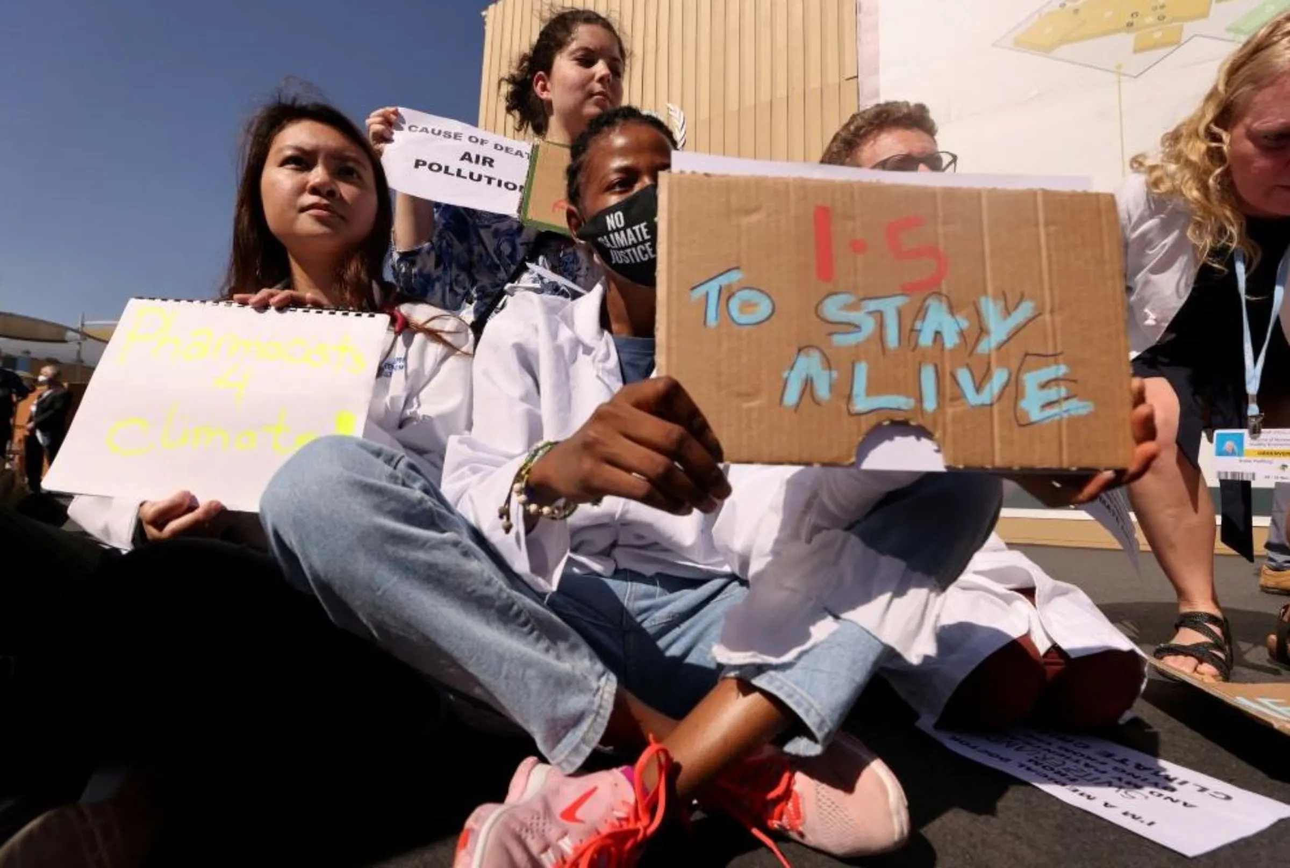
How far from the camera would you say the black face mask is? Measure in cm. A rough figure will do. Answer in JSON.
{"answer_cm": 112}
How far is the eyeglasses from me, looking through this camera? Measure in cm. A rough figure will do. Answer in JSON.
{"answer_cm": 149}
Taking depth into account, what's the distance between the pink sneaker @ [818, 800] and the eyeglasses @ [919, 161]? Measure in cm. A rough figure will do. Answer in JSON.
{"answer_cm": 107}
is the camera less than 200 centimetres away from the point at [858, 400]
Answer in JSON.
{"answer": true}
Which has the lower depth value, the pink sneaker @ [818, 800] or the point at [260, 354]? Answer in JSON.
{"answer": "pink sneaker @ [818, 800]"}
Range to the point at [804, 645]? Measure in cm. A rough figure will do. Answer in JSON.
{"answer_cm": 86}
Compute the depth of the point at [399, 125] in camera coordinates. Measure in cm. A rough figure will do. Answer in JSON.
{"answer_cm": 177}
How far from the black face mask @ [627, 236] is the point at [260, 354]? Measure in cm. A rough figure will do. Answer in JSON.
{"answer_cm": 52}
